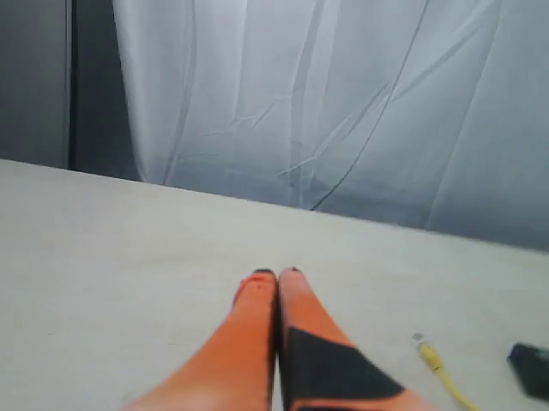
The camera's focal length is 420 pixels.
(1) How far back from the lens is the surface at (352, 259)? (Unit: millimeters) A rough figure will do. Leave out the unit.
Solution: 604
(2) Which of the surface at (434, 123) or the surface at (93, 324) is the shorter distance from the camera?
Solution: surface at (93, 324)
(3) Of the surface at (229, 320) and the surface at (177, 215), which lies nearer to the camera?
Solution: surface at (229, 320)
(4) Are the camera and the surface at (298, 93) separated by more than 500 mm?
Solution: yep
